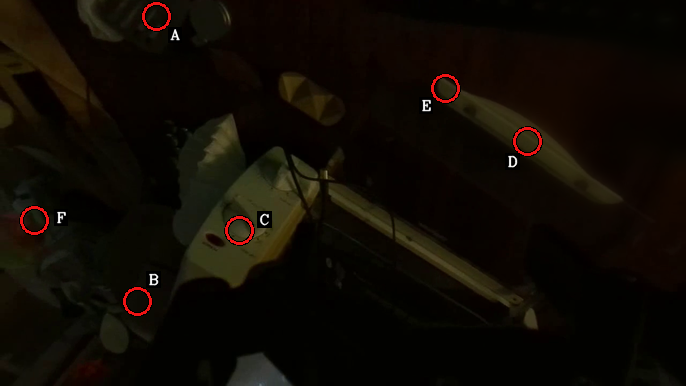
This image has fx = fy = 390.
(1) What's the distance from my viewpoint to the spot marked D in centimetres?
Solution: 34.1 cm.
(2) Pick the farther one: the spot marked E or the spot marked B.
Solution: The spot marked B.
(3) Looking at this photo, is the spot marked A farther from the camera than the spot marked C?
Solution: Yes.
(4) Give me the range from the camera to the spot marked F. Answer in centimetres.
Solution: 60.3 cm.
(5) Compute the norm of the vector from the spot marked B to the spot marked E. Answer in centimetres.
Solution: 50.8 cm.
